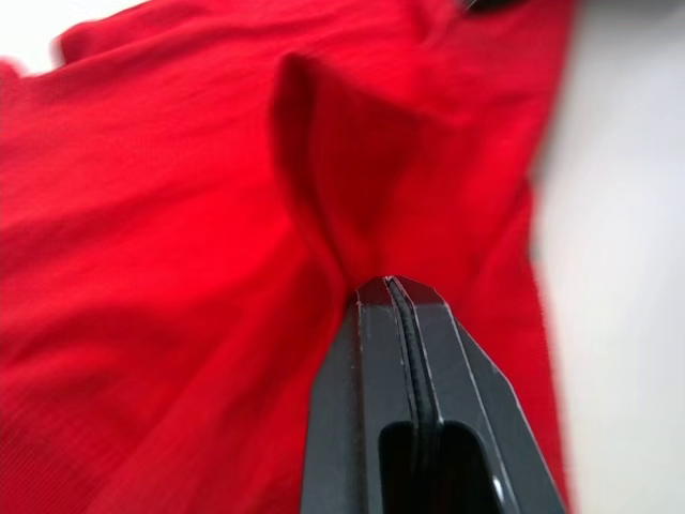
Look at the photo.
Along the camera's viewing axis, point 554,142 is 0.144 meters out.
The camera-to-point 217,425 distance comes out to 0.084 meters.
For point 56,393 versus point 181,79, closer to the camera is point 56,393.
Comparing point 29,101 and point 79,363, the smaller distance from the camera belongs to point 79,363.
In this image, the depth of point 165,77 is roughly 0.197 meters.
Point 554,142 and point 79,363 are 0.160 meters apart.
